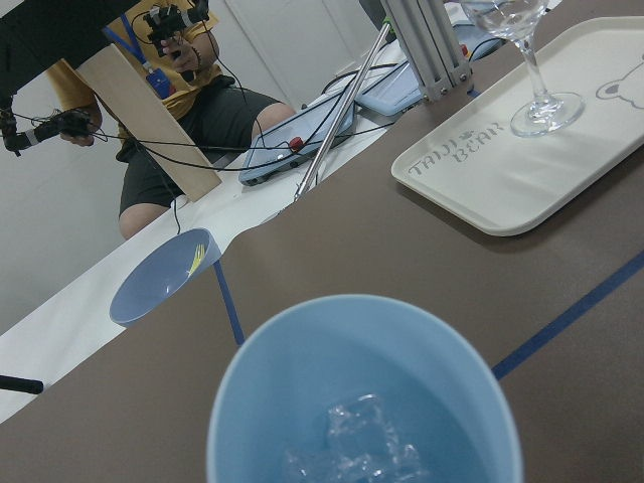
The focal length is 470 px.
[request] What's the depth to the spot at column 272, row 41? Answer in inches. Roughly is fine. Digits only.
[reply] 91
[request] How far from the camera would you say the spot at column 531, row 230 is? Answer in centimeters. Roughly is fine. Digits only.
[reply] 37
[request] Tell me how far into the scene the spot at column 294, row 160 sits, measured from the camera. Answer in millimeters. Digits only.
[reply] 977
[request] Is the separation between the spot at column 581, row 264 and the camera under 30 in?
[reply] Yep.
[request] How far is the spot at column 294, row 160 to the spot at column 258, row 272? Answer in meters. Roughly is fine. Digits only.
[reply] 0.47
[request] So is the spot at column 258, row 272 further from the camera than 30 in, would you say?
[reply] Nope.
